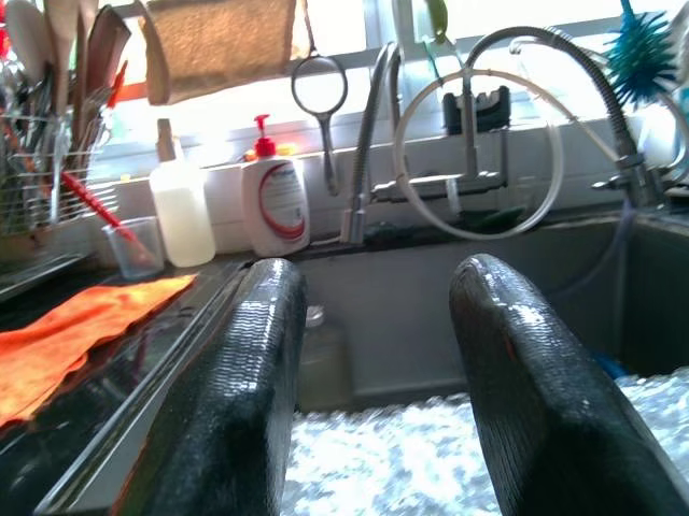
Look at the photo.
What's farther from the viewpoint: the spot at pixel <543, 309> or the spot at pixel <164, 325>? the spot at pixel <164, 325>
Estimate, in the real 3D scene, the distance from the spot at pixel <164, 325> to the spot at pixel <348, 364>. roughly 27.0 cm
Kindly provide the distance between the spot at pixel <347, 320> and the spot at pixel <605, 315>. roughly 36.8 cm
Where along the depth axis is the spot at pixel <605, 315>, counting from the camera? roughly 60.2 cm
What depth would a depth sensor at the camera report for the spot at pixel <642, 140>? roughly 58.2 cm
Need depth of the spot at pixel <347, 320> from the camera. roughly 60.7 cm
